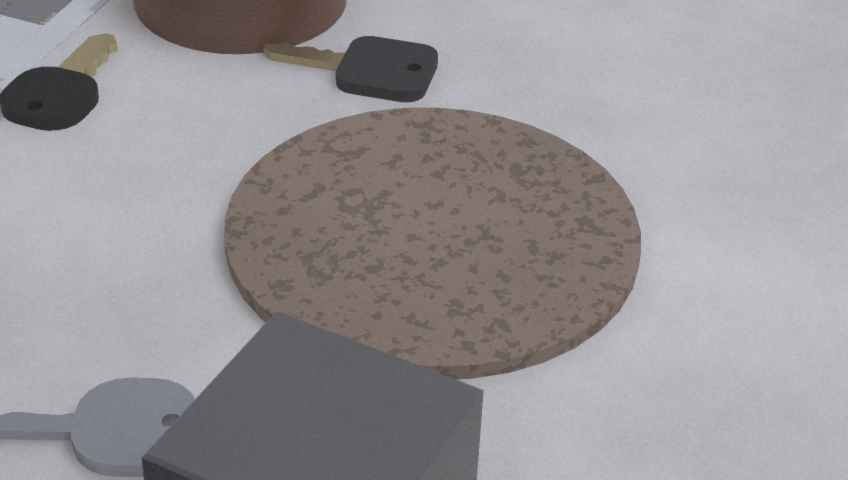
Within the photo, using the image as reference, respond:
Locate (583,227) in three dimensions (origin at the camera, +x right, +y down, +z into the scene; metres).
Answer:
(0.038, -0.003, 0.378)

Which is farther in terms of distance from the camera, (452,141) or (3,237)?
(452,141)

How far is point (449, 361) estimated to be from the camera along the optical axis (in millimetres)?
340

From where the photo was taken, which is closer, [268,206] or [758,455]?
[758,455]

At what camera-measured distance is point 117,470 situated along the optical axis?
12.44 inches

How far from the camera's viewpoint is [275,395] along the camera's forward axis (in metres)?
0.28

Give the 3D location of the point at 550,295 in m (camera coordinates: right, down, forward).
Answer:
(0.028, 0.012, 0.358)

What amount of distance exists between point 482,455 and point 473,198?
0.08 m

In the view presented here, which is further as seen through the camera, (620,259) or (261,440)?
(620,259)

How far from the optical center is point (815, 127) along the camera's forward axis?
42.1cm

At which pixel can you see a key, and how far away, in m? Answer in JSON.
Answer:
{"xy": [369, 66], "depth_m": 0.431}

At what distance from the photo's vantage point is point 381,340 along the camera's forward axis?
345mm

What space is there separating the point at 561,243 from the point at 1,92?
15.2 centimetres

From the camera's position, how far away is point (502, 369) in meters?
0.34

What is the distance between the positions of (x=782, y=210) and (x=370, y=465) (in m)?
0.17

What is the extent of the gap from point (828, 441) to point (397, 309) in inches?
3.76

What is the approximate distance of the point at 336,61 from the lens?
0.43 metres

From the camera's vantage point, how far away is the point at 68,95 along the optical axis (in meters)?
0.41
